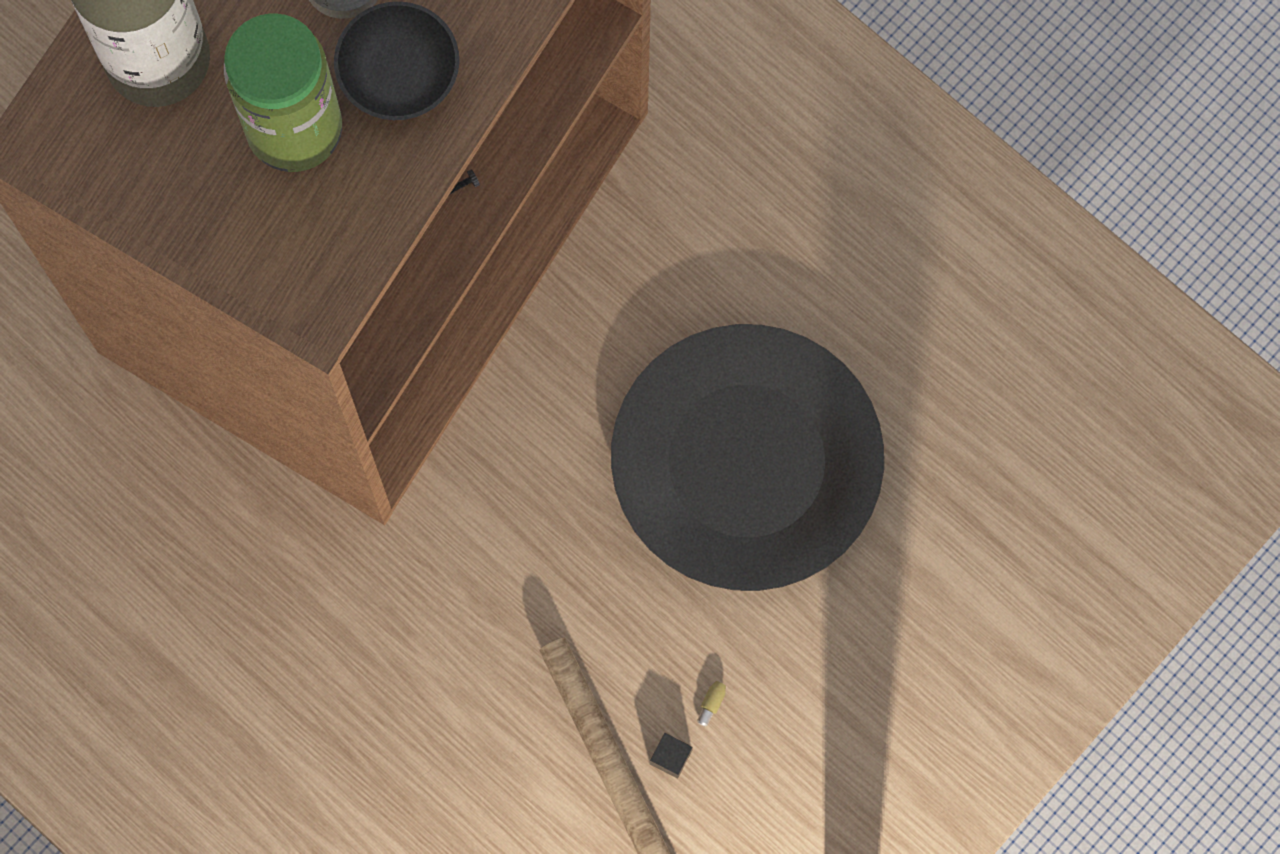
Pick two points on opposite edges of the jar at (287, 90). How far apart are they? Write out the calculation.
Actual span ≈ 6.7 cm
Edges: (236, 109), (330, 75)
Span in pixels = √((330 - 236)² + (109 - 75)²) = 100 px
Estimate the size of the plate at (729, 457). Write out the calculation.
Actual span ≈ 23.5 cm
Edges: (611, 457), (883, 457)
Span in pixels = 883 - 611 = 272 px
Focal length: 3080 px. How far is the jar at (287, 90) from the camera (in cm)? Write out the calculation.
Distance from the camera = focal length · actual span / span in pixels = 3080 · 6.7 / 100 = 206.4 cm
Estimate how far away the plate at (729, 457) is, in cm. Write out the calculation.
Distance from the camera = focal length · actual span / span in pixels = 3080 · 23.5 / 272 = 266.1 cm
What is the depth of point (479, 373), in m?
2.69
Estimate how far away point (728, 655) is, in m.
2.65
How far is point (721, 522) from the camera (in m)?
2.67
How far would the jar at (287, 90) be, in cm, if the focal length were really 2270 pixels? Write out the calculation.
Distance from the camera = focal length · actual span / span in pixels = 2270 · 6.7 / 100 = 152.1 cm
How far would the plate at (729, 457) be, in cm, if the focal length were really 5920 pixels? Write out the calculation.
Distance from the camera = focal length · actual span / span in pixels = 5920 · 23.5 / 272 = 511.5 cm
